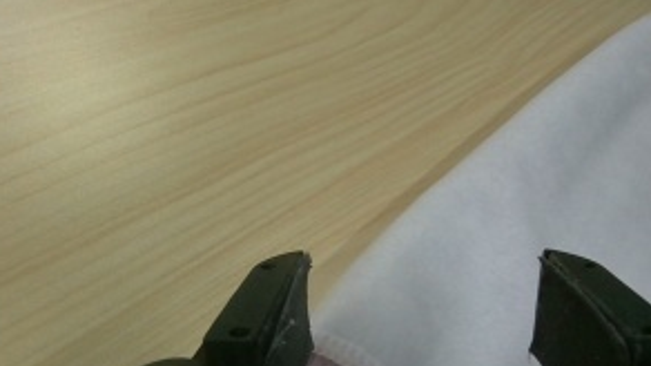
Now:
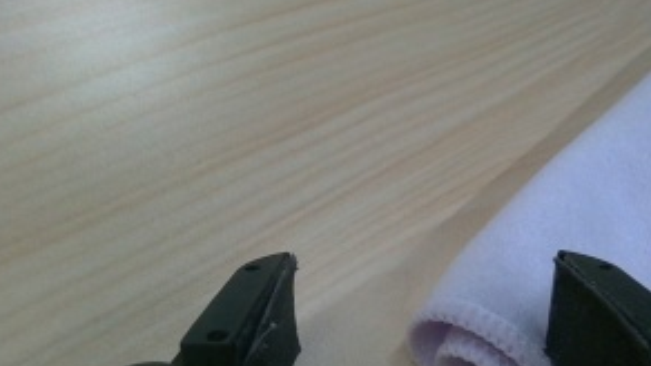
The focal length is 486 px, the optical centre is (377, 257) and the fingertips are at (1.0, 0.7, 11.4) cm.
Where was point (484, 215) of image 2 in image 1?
[357, 251]
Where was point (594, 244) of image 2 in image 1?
[448, 266]
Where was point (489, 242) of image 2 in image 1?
[355, 276]
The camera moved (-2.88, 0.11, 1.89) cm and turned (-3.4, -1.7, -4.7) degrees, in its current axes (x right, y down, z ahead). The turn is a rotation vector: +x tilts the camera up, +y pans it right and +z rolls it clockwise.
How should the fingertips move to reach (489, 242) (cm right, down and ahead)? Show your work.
In image 1: (355, 276)
Lens distortion: small
Corrected for the turn = (355, 276) rotated by (3.4, 1.7, 4.7) degrees = (369, 246)
Disparity in x = 369 - 489 = -120 px
Pixels from centre = 369 - 377 = -8 px
Depth = (focal length * move right - pixels from centre * move ahead) / disparity = (486 * (-2.88) - (-8) * 1.89) / (-120) = (-1399.68 - (-15.12)) / (-120) = -1384.56 / (-120) = 11.5 cm
Right of the camera = (x - centre x) * depth / focal length = (489 - 377) * 11.5 / 486 = 2.7 cm
Down from the camera = (y - centre y) * depth / focal length = (242 - 257) * 11.5 / 486 = -0.4 cm
From the fingertips = (right, down, depth) - fingertips = (2.7, -0.4, 11.5) - (1.0, 0.7, 11.4) = (1.7, -1.1, 0.1) cm
If I closed now, would that point be between the fingertips? maybe
